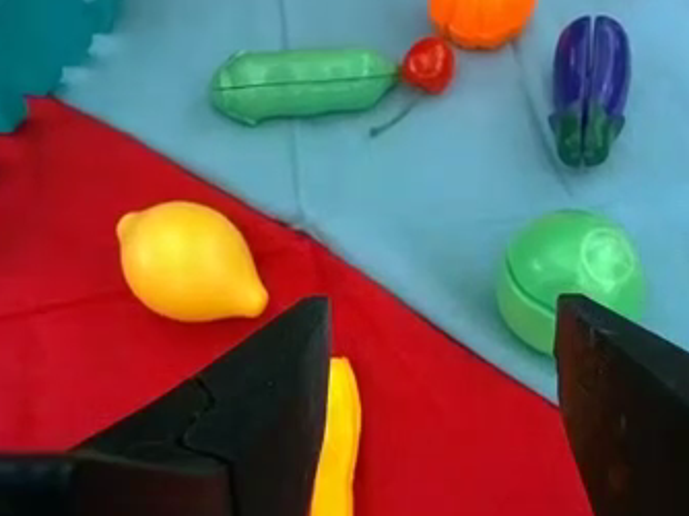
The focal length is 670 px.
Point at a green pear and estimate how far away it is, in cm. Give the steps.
Location: (572, 273)
Edges: (498, 306), (633, 250)
Span in the image = √((633 − 498)² + (306 − 250)²) = 146 px
Actual span ≈ 4.7 cm
Distance = focal length × actual span / span in the image = 670 × 4.7 / 146 = 21.6 cm
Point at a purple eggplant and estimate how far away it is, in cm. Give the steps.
Location: (588, 62)
Edges: (551, 88), (627, 94)
Span in the image = √((627 − 551)² + (94 − 88)²) = 76 px
Actual span ≈ 3.1 cm
Distance = focal length × actual span / span in the image = 670 × 3.1 / 76 = 27.3 cm
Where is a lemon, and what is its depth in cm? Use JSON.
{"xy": [192, 261], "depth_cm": 23.8}
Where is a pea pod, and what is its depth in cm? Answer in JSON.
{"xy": [302, 85], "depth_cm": 29.8}
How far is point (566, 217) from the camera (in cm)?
22.3
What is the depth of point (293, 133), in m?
0.308
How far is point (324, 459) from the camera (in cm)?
21.2
